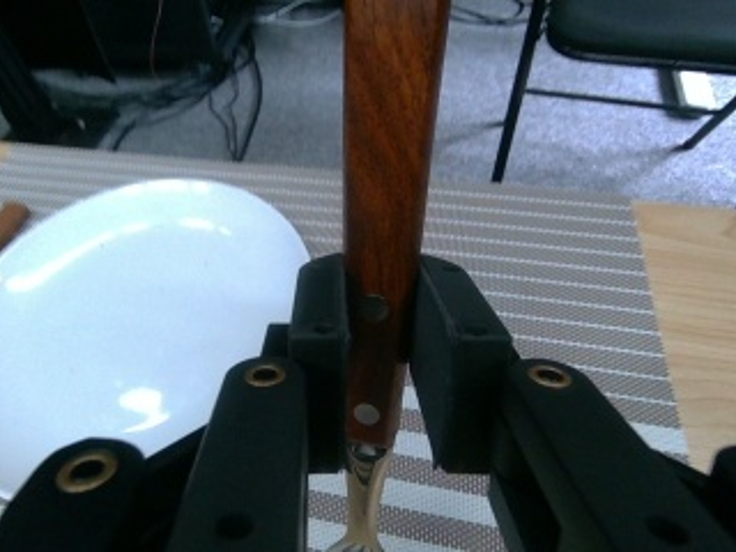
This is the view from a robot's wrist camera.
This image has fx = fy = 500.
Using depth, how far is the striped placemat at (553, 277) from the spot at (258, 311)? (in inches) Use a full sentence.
Going straight from the striped placemat at (553, 277) to the spot at (258, 311) covers 6.5 inches.

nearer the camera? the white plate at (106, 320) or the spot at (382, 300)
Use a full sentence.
From the camera's viewpoint, the closer of the white plate at (106, 320) and the spot at (382, 300) is the spot at (382, 300).

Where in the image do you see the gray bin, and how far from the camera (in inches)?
I'd need a view that shows the gray bin, and this one doesn't.

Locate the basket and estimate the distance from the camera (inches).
This photo doesn't show any basket.

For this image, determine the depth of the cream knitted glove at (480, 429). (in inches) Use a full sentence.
This image doesn't seem to have a cream knitted glove in it.

